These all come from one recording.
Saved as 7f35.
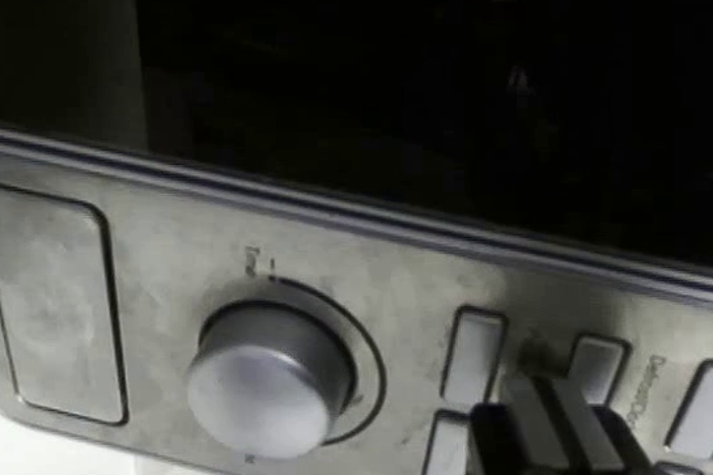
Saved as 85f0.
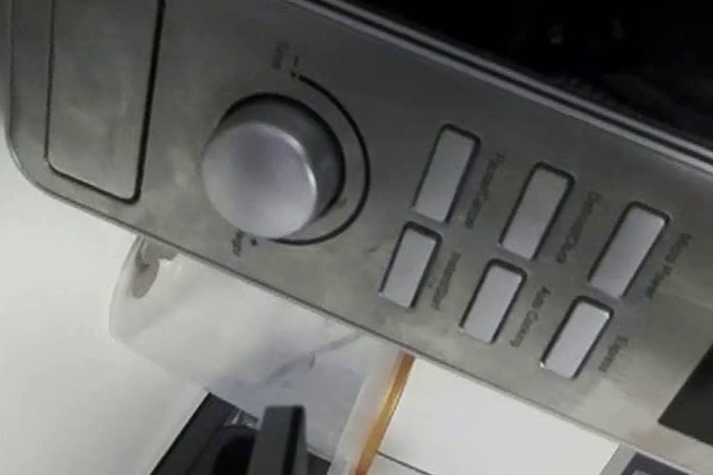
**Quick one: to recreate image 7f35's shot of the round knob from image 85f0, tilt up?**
yes

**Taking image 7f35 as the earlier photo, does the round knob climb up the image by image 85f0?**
yes

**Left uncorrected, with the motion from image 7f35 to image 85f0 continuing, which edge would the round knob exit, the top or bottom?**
top

